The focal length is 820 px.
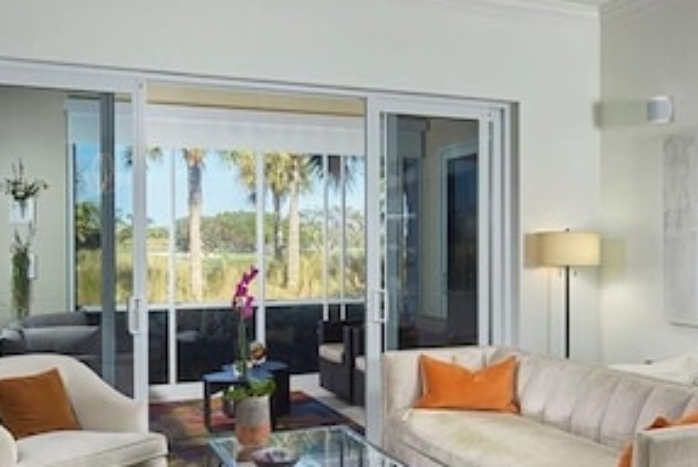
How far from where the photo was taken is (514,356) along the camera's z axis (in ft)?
15.5

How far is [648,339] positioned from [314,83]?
108 inches

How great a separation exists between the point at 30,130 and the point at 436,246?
259cm

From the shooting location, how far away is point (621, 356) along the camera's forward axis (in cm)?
558

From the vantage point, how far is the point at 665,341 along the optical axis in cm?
522

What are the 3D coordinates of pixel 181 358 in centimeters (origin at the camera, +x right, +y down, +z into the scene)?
(-156, 119, 760)

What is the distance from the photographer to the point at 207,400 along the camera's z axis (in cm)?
622

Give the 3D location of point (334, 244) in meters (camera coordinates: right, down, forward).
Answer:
(-0.14, 0.13, 8.24)

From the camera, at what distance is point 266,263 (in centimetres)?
798

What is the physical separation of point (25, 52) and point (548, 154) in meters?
3.33

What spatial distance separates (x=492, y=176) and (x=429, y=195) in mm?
505

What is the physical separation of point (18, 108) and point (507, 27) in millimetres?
3092

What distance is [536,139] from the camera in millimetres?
5690

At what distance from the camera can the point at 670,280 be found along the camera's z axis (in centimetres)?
517

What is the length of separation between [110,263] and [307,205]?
3.66 meters

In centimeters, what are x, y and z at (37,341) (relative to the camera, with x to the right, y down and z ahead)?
(-173, 62, 458)

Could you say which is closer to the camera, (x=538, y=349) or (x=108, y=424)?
(x=108, y=424)

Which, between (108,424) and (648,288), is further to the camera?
(648,288)

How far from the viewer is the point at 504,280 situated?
565 centimetres

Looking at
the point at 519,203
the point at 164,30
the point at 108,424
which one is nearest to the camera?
the point at 108,424

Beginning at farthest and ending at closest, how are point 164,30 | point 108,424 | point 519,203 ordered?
point 519,203 → point 164,30 → point 108,424

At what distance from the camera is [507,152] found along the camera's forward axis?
572 centimetres
